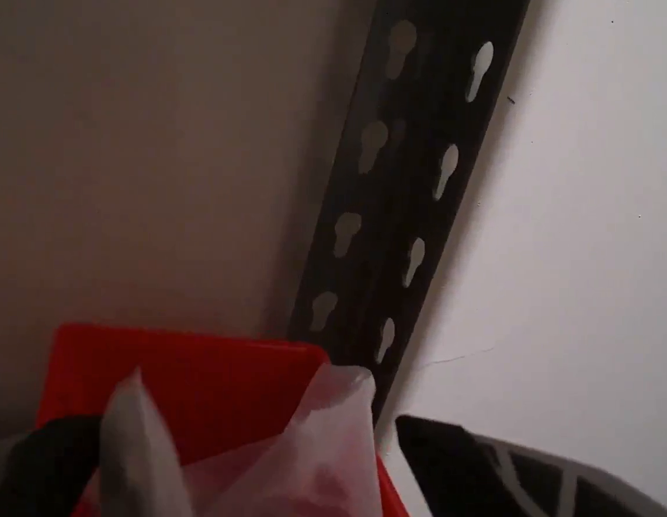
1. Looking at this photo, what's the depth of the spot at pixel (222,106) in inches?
8.5
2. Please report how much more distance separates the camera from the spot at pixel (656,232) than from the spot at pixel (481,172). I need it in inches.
2.4
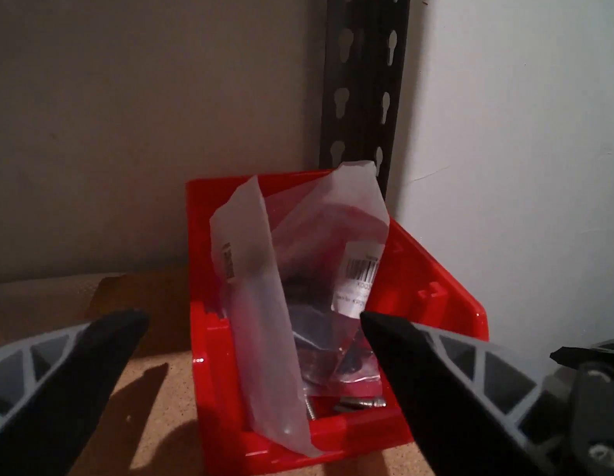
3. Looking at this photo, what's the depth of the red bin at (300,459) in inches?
5.2
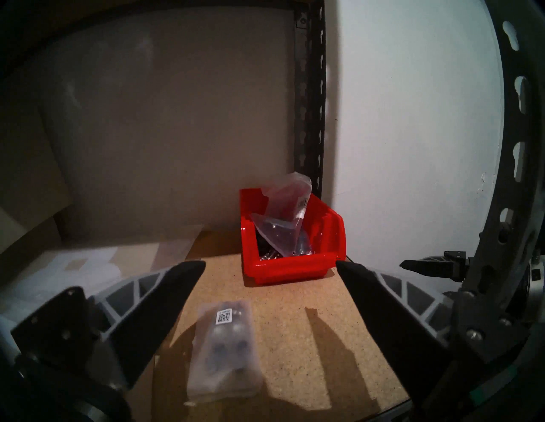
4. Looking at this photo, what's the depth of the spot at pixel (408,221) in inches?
18.9
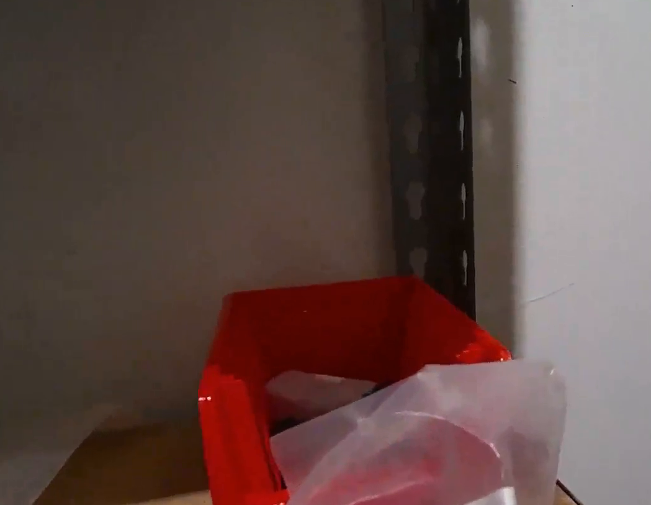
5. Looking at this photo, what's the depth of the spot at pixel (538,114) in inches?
15.1
